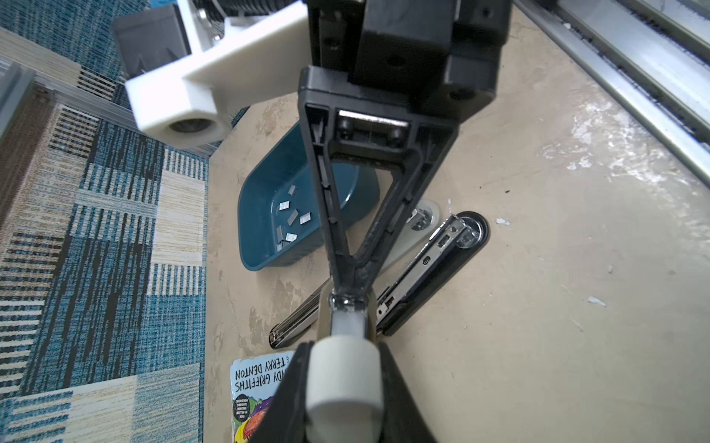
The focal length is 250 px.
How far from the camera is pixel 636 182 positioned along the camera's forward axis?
18.0cm

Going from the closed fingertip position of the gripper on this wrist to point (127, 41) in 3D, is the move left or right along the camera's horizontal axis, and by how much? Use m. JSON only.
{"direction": "left", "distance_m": 0.084}

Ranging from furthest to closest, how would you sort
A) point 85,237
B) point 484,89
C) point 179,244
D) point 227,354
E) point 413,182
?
point 179,244
point 85,237
point 227,354
point 413,182
point 484,89

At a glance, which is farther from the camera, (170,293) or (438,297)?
(170,293)

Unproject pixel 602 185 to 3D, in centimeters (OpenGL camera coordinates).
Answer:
(20.1, 2.0, -19.0)

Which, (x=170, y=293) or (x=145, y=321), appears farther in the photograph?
(x=170, y=293)

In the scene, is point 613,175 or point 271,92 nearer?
point 271,92

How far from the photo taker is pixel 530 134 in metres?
0.228

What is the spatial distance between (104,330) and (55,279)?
0.393 feet

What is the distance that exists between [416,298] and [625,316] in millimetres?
145

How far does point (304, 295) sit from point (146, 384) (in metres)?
0.386

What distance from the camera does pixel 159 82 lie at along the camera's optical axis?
0.325ft

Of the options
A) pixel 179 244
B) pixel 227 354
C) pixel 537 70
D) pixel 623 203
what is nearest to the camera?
pixel 623 203

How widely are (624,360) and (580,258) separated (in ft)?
0.210

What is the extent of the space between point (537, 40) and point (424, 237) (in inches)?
8.26

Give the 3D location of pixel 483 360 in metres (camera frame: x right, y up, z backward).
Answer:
(0.123, -0.119, -0.214)

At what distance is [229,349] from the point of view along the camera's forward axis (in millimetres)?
470

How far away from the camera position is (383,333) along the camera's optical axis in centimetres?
27.4

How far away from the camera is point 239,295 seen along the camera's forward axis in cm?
48.9

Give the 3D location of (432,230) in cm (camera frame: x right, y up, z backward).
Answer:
(9.8, -1.7, -26.7)

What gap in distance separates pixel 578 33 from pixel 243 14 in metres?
0.292

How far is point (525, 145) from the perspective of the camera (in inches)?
9.04

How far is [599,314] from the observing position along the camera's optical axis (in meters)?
0.177

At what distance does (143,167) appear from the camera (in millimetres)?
651

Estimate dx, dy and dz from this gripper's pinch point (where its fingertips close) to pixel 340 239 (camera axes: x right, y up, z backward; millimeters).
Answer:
(0, 40, -16)

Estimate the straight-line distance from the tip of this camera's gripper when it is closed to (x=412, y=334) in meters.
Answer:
0.192

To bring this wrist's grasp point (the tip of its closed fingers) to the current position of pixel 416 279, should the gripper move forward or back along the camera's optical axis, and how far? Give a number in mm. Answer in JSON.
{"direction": "forward", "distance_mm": 147}
